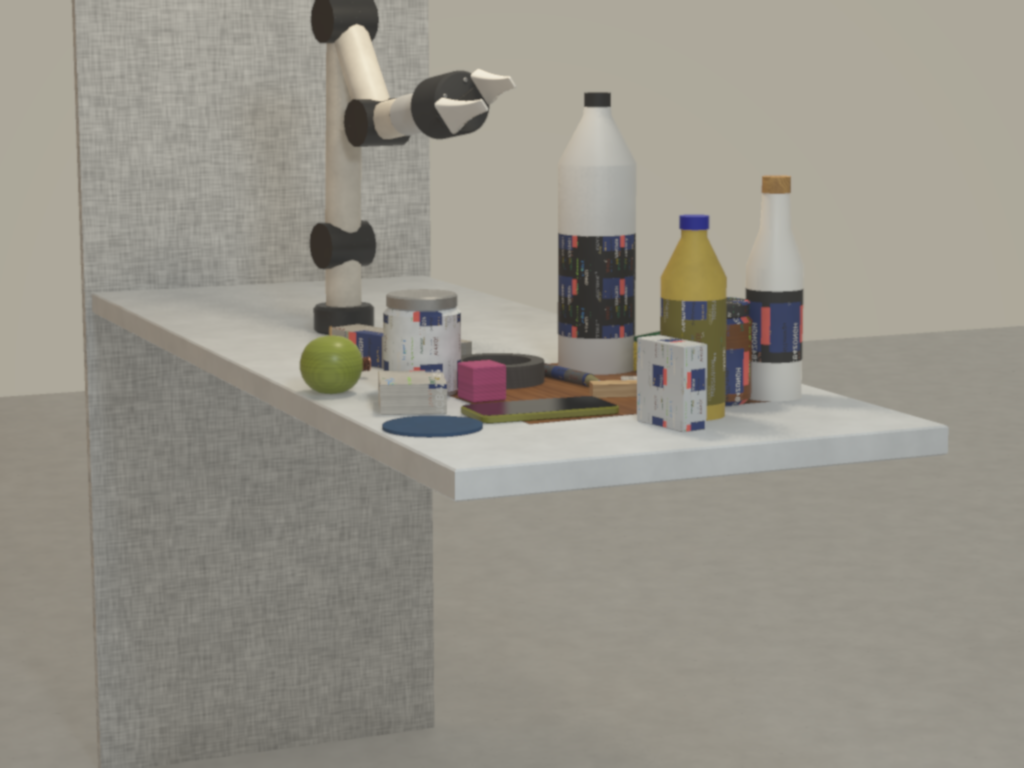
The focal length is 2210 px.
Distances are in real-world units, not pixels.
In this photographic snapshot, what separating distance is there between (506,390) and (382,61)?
1.11m

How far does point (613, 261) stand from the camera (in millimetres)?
2447

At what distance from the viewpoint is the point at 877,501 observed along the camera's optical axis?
5.19m

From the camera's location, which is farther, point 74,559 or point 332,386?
point 74,559

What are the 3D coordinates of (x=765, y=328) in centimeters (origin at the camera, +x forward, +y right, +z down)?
(227.9, 26.2, -5.7)

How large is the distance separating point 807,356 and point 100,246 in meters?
4.49

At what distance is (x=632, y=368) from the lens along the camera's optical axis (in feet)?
8.17

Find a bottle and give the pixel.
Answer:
(697, 303)

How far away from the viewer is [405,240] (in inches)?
133.74

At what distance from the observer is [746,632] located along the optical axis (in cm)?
408.6

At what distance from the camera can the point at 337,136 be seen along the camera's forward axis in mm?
2740

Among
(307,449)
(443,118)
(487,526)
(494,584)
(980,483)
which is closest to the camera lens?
(443,118)

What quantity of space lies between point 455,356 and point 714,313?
0.998ft

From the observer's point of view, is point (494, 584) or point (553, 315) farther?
point (494, 584)

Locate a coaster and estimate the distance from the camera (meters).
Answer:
(432, 426), 2.133 meters

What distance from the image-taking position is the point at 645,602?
429.7 cm

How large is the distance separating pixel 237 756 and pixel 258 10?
1137 millimetres

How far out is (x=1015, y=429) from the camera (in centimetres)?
608.9

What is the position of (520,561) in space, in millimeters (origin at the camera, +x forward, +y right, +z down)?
(4623, 18, 372)
